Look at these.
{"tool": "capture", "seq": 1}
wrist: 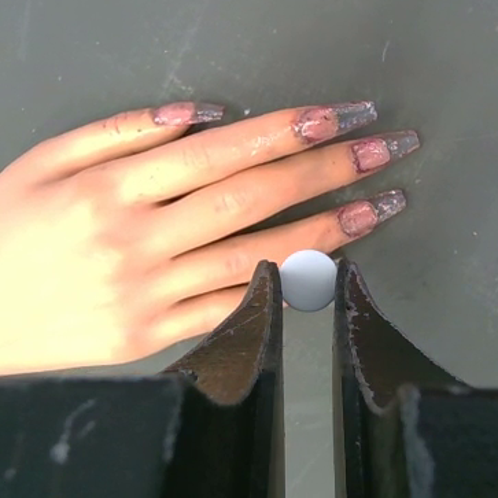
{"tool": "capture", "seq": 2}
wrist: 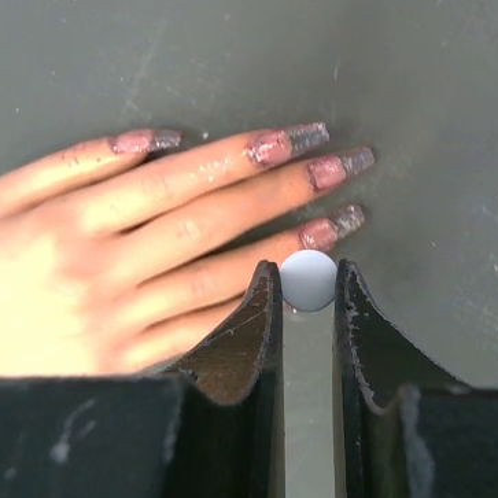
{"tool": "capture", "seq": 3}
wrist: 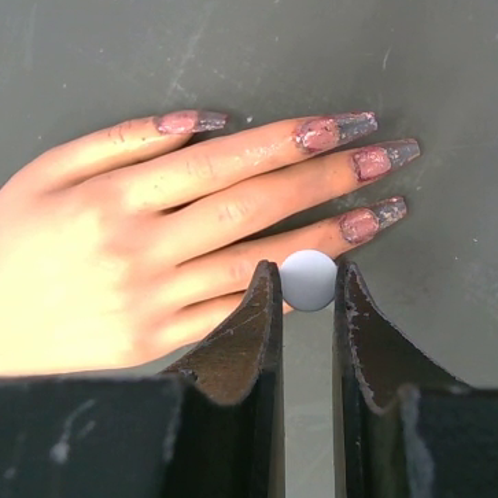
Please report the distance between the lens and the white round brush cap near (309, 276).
132 mm
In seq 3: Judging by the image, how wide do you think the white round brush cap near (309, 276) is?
13 mm
